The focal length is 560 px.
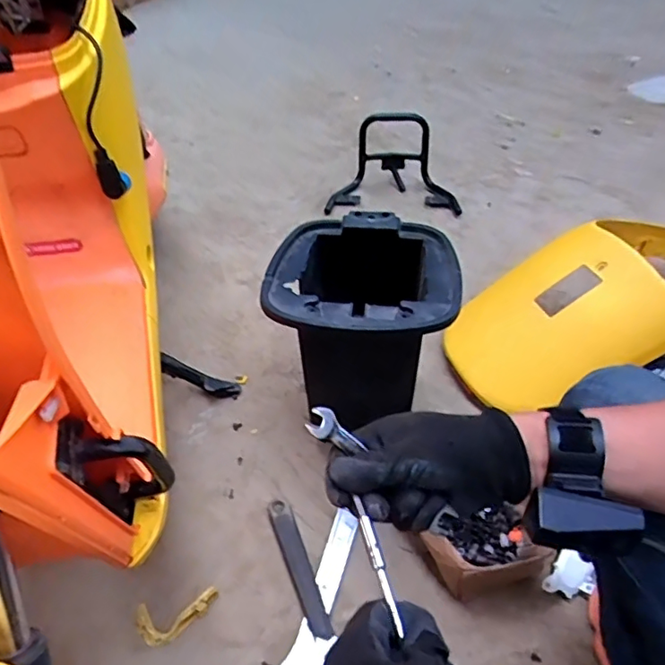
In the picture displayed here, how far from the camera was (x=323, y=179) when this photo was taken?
5.072 ft

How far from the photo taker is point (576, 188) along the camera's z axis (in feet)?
5.077

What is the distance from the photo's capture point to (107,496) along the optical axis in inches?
22.22

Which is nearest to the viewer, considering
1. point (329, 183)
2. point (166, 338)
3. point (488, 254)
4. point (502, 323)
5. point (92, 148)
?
point (92, 148)

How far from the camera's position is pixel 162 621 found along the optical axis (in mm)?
742

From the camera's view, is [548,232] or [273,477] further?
[548,232]

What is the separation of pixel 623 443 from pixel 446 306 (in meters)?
0.299

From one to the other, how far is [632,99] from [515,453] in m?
1.984

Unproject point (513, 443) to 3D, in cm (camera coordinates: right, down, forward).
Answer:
(12.4, 7.6, 38.0)

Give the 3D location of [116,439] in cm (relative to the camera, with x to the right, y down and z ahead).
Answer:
(-17.9, 8.9, 46.2)

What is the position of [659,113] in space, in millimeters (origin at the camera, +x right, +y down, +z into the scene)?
(1085, -728, 1846)

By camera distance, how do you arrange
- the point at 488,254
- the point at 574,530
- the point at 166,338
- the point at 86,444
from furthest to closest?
the point at 488,254, the point at 166,338, the point at 86,444, the point at 574,530

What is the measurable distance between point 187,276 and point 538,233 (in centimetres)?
83.8

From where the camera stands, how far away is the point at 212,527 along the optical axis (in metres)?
0.836

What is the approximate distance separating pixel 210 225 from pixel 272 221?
0.512 feet

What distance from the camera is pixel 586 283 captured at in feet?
3.763

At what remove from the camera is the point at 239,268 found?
127.1 centimetres

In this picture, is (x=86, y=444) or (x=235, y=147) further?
(x=235, y=147)

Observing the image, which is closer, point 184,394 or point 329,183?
point 184,394

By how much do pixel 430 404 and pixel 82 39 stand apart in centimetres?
76.5

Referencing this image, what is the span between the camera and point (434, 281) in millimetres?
733

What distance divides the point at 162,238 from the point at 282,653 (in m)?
0.972

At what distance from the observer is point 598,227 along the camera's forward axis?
0.983 metres
